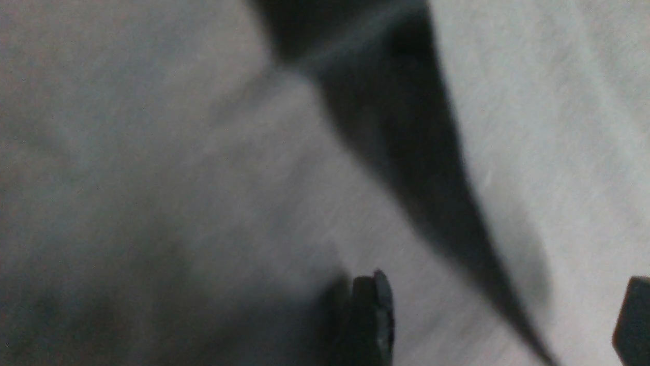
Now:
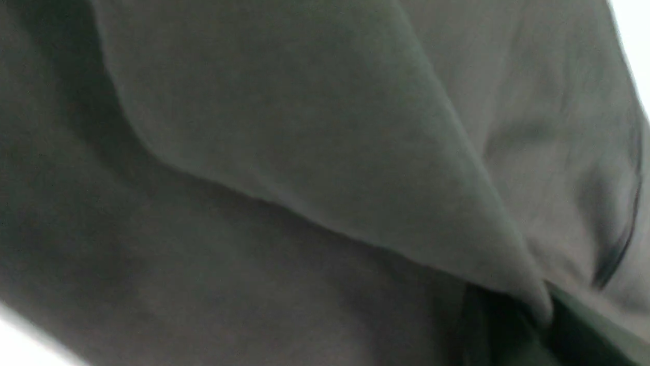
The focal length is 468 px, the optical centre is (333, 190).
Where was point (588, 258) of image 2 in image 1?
out of view
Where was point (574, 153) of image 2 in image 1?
out of view
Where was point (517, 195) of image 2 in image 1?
out of view
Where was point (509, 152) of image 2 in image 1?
out of view
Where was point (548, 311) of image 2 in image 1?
on the gripper
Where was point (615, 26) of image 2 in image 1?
out of view
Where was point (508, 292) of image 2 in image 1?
on the gripper
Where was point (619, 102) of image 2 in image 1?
out of view
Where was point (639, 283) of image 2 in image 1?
out of view
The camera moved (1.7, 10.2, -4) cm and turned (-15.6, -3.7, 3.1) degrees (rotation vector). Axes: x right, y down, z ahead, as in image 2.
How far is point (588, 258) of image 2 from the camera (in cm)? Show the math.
Match in image 1: out of view, so can't triangulate
Depth by eye ≈ 22.9 cm
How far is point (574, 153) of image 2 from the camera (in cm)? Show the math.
Match in image 1: out of view, so can't triangulate
Depth by eye ≈ 22.0 cm
